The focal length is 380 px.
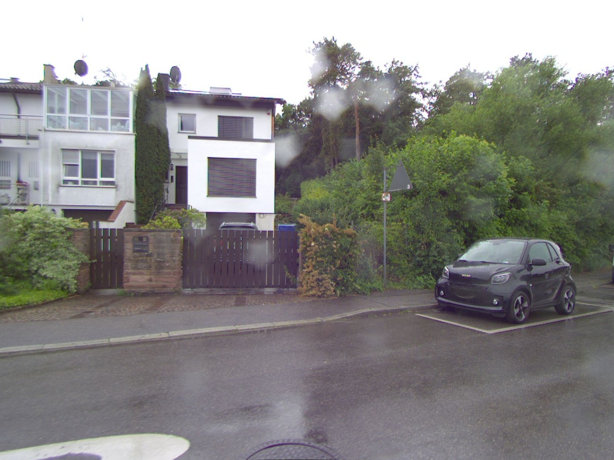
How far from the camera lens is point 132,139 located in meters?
17.1

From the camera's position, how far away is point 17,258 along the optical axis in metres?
7.40

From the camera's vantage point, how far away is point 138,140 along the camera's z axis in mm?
17193

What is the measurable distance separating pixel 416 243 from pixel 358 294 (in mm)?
3189

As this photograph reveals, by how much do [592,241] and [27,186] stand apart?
90.7 feet

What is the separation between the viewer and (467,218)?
11.7 m

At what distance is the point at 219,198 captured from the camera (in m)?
17.7

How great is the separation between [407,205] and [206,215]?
10.2 metres

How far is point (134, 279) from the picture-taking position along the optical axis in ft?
28.4

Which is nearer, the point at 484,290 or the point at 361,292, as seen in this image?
the point at 484,290

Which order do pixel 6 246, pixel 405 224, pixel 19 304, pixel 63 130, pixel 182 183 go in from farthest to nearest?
pixel 182 183, pixel 63 130, pixel 405 224, pixel 6 246, pixel 19 304

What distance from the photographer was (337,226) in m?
8.72

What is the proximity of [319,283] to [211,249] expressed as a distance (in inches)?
110

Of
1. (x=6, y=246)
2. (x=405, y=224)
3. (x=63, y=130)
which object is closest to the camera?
(x=6, y=246)

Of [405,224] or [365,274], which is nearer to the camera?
[365,274]

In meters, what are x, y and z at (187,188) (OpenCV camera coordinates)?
(-5.53, -1.87, 17.42)

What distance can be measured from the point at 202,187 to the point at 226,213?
161 cm

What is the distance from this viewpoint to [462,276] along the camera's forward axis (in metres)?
7.47

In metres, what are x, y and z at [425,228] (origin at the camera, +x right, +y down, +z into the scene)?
(3.43, -0.05, 11.03)

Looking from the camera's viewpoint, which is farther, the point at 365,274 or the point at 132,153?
the point at 132,153

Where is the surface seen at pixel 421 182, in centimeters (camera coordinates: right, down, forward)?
(333, -132, 1107)

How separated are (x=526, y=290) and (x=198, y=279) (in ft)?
23.2

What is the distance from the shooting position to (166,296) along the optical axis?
875 cm
